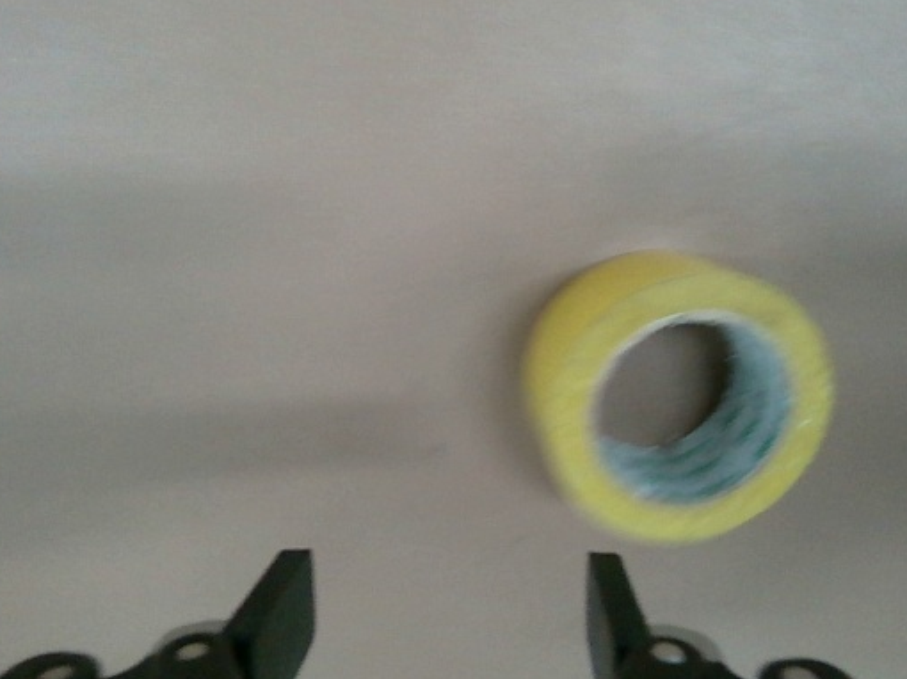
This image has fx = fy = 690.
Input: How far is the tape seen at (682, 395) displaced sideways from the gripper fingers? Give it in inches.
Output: 3.7 right
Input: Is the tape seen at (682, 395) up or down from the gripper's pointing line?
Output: up
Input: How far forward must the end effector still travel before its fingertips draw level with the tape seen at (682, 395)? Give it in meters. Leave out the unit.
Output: 0.142
